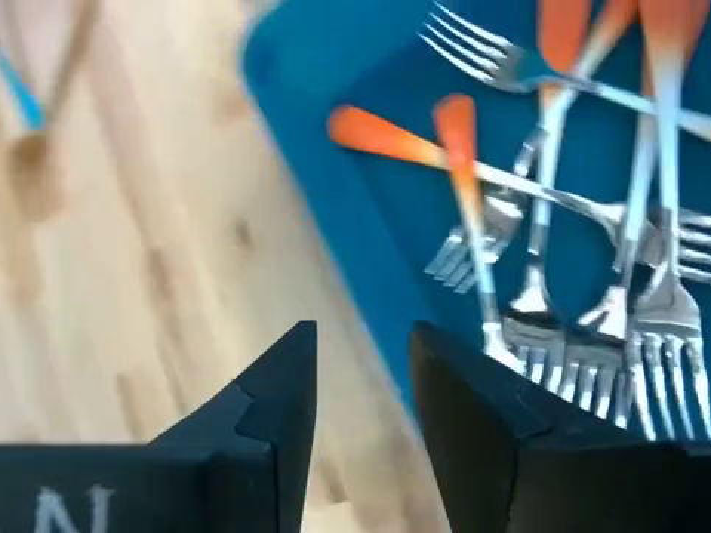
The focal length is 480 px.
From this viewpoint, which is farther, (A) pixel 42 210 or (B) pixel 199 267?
(A) pixel 42 210

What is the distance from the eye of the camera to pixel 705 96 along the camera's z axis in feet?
0.66

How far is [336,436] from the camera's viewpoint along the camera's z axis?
0.826ft

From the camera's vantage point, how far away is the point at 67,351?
0.33 meters

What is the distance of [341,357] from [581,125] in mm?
157

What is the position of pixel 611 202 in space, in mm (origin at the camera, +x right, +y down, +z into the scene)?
(107, -27, 208)

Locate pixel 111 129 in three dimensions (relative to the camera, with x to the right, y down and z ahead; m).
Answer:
(-0.169, -0.095, 0.324)

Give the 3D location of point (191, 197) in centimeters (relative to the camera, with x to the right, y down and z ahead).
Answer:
(-10.2, -4.3, 29.5)

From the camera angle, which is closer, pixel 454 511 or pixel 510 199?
pixel 454 511

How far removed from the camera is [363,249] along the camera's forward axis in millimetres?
215

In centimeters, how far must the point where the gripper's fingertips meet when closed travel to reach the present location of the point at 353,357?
14.4

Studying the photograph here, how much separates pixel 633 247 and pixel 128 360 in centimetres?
28.9

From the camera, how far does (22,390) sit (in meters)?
0.34

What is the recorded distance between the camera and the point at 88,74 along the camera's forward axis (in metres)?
0.34

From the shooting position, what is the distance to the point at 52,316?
33.5 centimetres

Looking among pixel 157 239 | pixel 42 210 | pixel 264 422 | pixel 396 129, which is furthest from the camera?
pixel 42 210

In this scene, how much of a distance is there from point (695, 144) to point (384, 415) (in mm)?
179

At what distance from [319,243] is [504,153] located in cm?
10.3

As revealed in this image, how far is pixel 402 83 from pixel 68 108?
254 millimetres

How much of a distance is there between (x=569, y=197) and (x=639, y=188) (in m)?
0.03

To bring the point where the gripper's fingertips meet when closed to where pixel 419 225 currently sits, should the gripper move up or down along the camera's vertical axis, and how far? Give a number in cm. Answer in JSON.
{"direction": "up", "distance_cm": 3.8}

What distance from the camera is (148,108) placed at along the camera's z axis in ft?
1.02

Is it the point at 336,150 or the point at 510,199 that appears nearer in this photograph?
the point at 510,199

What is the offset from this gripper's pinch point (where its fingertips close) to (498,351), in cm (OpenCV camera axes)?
(5.9, 2.0, 10.9)

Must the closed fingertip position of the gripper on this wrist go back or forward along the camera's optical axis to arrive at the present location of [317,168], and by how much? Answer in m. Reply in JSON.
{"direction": "forward", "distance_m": 0.111}

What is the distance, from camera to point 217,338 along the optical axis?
282 mm

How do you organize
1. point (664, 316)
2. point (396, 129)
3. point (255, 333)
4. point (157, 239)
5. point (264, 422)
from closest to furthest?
point (264, 422) → point (664, 316) → point (396, 129) → point (255, 333) → point (157, 239)
